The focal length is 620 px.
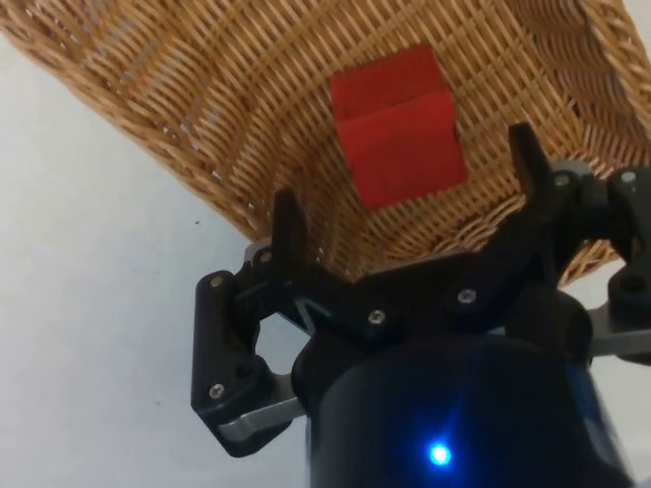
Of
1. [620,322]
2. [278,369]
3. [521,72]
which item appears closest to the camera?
[620,322]

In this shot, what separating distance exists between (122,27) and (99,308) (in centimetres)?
20.7

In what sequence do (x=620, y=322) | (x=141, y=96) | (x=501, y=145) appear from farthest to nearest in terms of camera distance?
(x=501, y=145) > (x=141, y=96) > (x=620, y=322)

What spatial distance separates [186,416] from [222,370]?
14.40 inches

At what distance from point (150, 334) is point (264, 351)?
0.267ft

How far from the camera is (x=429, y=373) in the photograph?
113 mm

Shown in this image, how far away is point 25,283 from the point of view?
398mm

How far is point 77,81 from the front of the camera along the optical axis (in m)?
0.255

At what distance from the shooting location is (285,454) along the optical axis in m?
0.537

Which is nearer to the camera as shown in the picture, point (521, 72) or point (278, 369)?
point (521, 72)

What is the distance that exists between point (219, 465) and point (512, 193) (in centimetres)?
34.9

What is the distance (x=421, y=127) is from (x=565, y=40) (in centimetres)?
7.7

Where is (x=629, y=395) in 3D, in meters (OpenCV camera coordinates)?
(0.246, 0.115, 0.509)

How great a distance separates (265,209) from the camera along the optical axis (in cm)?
30.6

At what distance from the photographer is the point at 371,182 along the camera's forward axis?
28.1cm

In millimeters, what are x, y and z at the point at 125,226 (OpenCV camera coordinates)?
(-121, -17, 373)

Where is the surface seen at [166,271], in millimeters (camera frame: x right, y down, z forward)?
(-103, 11, 397)

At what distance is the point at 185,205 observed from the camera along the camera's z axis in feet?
1.199

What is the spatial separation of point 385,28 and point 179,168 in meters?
0.117

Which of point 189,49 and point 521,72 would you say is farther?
point 521,72

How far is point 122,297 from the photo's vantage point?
1.344 feet

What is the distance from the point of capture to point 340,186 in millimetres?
349

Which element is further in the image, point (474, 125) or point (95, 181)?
point (95, 181)
